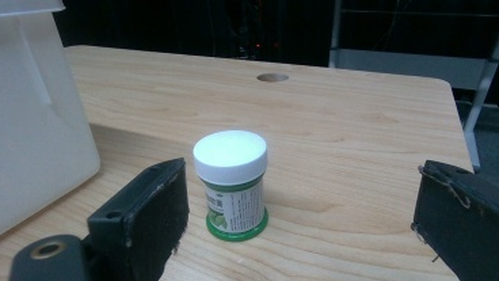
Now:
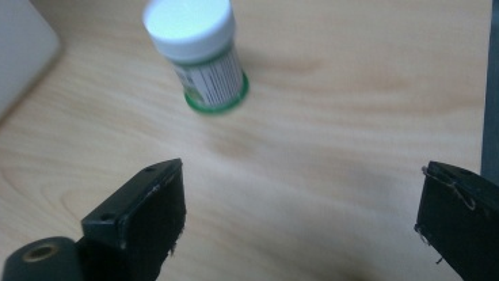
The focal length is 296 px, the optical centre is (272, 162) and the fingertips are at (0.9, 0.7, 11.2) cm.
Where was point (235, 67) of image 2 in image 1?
[260, 200]
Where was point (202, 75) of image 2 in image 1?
[232, 201]
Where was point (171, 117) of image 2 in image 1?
[189, 240]
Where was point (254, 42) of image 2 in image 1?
[275, 185]
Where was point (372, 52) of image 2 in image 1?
[381, 202]
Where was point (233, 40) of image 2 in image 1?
[264, 175]
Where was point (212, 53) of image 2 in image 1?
[244, 183]
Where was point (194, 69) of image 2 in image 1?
[226, 195]
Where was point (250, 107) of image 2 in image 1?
[268, 238]
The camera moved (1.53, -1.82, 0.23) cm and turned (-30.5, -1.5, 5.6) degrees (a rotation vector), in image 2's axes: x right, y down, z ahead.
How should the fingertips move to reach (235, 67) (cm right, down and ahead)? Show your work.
Match in image 1: (260, 200)
Lens distortion: small
Without the rotation = (260, 200) rotated by (30.5, 1.5, -5.6) degrees = (263, 36)
Shift in y = 36 − 67 = -31 px
Pixels from centre = 36 − 162 = -126 px
Depth = (focal length × move down − pixels from centre × move ahead) / shift = (296 × (-1.82) − (-126) × 0.23) / (-31) = (-538.72 − (-28.98)) / (-31) = -509.74 / (-31) = 16.4 cm
Right of the camera = (x − centre x) × depth / focal length = (235 − 272) × 16.4 / 296 = -2.0 cm
Down from the camera = (y − centre y) × depth / focal length = (67 − 162) × 16.4 / 296 = -5.3 cm
Offset = (right, down, depth) − fingertips = (-2.0, -5.3, 16.4) − (0.9, 0.7, 11.2) = (-2.9, -6.0, 5.2) cm
Between the fingers? no
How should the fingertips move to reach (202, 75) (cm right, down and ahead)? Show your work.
Match in image 1: (232, 201)
Lens distortion: small
Without the rotation = (232, 201) rotated by (30.5, 1.5, -5.6) degrees = (233, 41)
Shift in y = 41 − 75 = -34 px
Pixels from centre = 41 − 162 = -121 px
Depth = (focal length × move down − pixels from centre × move ahead) / shift = (296 × (-1.82) − (-121) × 0.23) / (-34) = (-538.72 − (-27.83)) / (-34) = -510.89 / (-34) = 15.0 cm
Right of the camera = (x − centre x) × depth / focal length = (202 − 272) × 15.0 / 296 = -3.5 cm
Down from the camera = (y − centre y) × depth / focal length = (75 − 162) × 15.0 / 296 = -4.4 cm
Offset = (right, down, depth) − fingertips = (-3.5, -4.4, 15.0) − (0.9, 0.7, 11.2) = (-4.4, -5.1, 3.8) cm
Between the fingers? no
